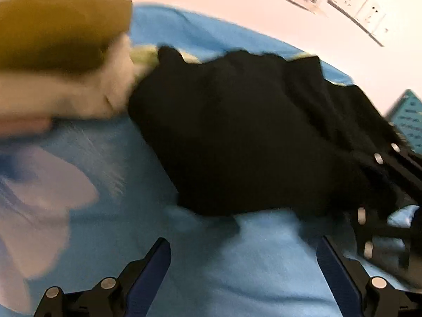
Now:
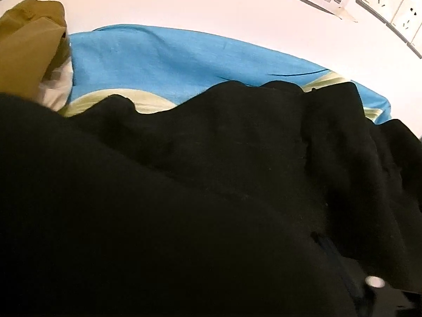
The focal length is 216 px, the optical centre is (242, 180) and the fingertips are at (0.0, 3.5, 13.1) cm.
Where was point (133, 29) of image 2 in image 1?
[166, 9]
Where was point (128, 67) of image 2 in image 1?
[161, 37]
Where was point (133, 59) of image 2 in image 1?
[165, 31]
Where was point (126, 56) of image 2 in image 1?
[160, 29]
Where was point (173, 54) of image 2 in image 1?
[195, 31]
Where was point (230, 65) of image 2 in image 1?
[234, 42]
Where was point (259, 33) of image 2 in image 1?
[256, 22]
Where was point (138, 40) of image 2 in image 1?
[169, 17]
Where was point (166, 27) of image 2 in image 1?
[190, 10]
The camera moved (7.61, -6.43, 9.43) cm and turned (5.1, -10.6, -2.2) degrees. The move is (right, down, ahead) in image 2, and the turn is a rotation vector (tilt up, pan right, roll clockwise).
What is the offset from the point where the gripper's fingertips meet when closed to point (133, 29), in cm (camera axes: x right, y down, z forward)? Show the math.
In image 1: (166, 9)
Lens distortion: too large to triangulate
Depth ≈ 19.5 cm
Right of the camera ≈ -13.6 cm
Down from the camera ≈ -18.9 cm
From the fingertips = (right, down, depth) - fingertips = (-13.6, -18.9, 19.5) - (0.0, 3.5, 13.1) = (-13.6, -22.4, 6.4) cm
Is that point where the fingertips would close? no
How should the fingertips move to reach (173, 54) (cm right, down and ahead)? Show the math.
In image 1: (195, 31)
Lens distortion: large, but it has little effect on this depth
Corrected for the turn = (195, 31) rotated by (-5.1, 10.6, 2.2) degrees = (242, 60)
Shift in x = 242 - 173 = 69 px
Pixels from centre = 242 - 242 = 0 px
Depth = (focal length · move right - pixels from centre · move ahead) / shift = (216 · 7.61 - 0 · 9.43) / 69 = (1643.76 - 0) / 69 = 1643.76 / 69 = 23.8 cm
Right of the camera ≈ -9.1 cm
Down from the camera ≈ -16.5 cm
From the fingertips = (right, down, depth) - fingertips = (-9.1, -16.5, 23.8) - (0.0, 3.5, 13.1) = (-9.1, -20.0, 10.7) cm
Is that point where the fingertips would close? no
